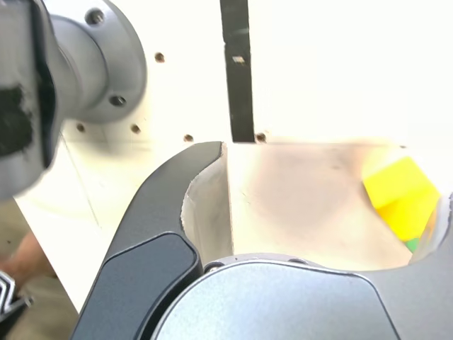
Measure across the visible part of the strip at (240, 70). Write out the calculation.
Physical size ≈ 1.8 cm
Edge pixels: (226, 72), (250, 70)
Apparent size = √((250 - 226)² + (72 - 70)²) = 24 px
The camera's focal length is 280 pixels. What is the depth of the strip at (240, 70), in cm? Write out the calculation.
Distance = focal length · physical size / apparent size = 280 · 1.8 / 24 = 21.0 cm
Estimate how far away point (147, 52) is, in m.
0.218
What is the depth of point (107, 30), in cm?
20.1
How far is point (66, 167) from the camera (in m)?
0.297
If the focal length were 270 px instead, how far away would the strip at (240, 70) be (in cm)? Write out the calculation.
Distance = focal length · physical size / apparent size = 270 · 1.8 / 24 = 20.2 cm
